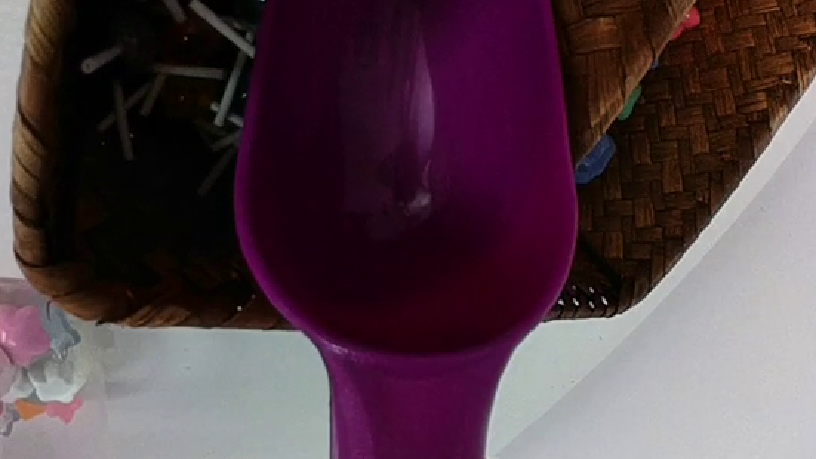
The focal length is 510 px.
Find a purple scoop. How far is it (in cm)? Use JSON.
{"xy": [406, 190], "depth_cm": 11.1}
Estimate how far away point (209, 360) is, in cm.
22.8
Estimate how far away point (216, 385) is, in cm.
24.5
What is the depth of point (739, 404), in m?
0.385
